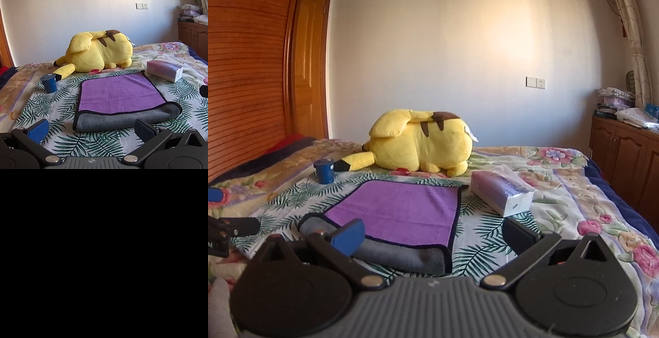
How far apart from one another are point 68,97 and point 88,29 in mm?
1353

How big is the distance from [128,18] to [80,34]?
1168 mm

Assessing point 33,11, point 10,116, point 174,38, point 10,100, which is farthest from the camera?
point 174,38

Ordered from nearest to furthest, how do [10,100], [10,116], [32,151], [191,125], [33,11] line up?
[32,151], [191,125], [10,116], [10,100], [33,11]

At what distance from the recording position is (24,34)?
1487mm

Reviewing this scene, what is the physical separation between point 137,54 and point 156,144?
3.036 feet

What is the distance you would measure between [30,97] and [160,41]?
1.82m

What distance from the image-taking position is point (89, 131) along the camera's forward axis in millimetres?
314

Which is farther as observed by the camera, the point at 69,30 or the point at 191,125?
the point at 69,30

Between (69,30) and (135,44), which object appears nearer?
(69,30)

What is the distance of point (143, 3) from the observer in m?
1.49

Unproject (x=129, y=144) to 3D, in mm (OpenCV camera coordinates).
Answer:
(59, 135, 273)

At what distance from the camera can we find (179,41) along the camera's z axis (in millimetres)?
1647

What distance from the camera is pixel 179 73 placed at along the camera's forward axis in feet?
1.64

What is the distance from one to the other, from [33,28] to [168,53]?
1.61m

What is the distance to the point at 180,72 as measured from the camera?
51.6 centimetres

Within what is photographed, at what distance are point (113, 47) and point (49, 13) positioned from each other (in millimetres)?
1250

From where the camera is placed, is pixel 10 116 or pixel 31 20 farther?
pixel 31 20

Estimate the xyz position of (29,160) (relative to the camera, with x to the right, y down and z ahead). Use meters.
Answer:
(-0.036, 0.038, 0.051)

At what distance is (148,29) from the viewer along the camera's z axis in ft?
5.45

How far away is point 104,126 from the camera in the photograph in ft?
1.03

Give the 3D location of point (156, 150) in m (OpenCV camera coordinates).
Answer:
(0.033, 0.040, 0.069)

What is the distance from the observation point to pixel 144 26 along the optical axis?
1.64 meters
